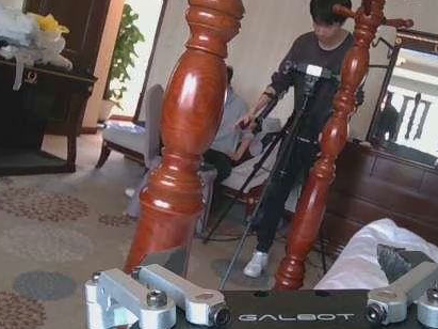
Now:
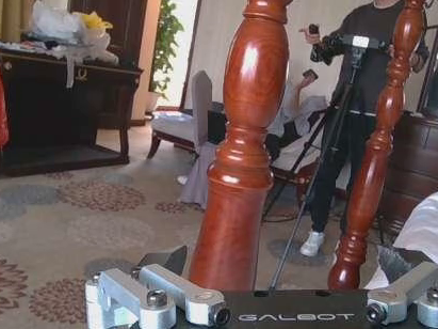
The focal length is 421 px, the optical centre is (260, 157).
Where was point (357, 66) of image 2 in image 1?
[309, 94]
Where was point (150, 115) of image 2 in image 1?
[103, 124]
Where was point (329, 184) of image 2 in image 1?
[278, 205]
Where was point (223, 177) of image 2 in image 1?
[154, 202]
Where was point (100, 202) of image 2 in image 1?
[40, 211]
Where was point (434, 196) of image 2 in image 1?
[372, 224]
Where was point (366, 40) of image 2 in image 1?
[319, 69]
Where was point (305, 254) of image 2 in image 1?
[248, 275]
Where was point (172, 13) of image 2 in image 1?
[133, 23]
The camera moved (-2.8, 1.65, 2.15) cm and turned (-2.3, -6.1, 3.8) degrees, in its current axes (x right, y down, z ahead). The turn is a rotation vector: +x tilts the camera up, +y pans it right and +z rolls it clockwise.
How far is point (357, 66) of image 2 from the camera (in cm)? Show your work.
Match in image 1: (309, 94)
Lens distortion: small
Without the rotation = (309, 94) rotated by (2.3, 6.1, -3.8) degrees = (351, 71)
Shift in x = 351 - 357 = -6 px, too small to triangulate
Depth ≈ 212.0 cm
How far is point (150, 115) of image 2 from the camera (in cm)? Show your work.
Match in image 1: (103, 124)
Lens distortion: small
Without the rotation = (103, 124) rotated by (2.3, 6.1, -3.8) degrees = (150, 117)
Shift in y = 117 - 115 = 2 px, too small to triangulate
Depth ≈ 572.3 cm
